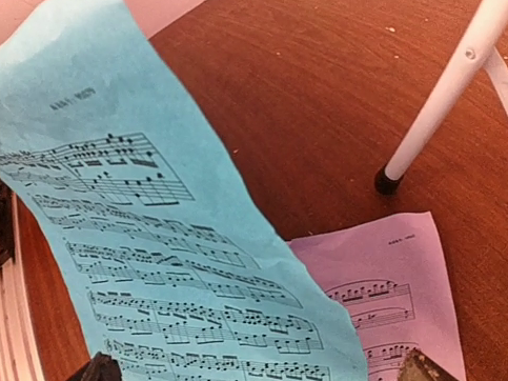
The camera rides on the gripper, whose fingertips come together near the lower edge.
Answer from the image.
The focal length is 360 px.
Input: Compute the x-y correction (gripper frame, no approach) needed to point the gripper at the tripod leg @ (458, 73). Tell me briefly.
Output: Shift 8.9 cm right and 7.9 cm up.
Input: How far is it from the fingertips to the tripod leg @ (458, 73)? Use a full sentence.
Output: The Euclidean distance from the gripper fingertips to the tripod leg @ (458, 73) is 14.4 cm.
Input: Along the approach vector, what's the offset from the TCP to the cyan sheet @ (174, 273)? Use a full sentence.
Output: The approach-axis offset between the TCP and the cyan sheet @ (174, 273) is 10.2 cm.
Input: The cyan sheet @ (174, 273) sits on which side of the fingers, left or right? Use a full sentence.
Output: In this image, the cyan sheet @ (174, 273) sits on the gripper's left.
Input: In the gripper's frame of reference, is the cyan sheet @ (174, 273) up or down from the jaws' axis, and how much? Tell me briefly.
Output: Move the gripper 4.1 cm down.
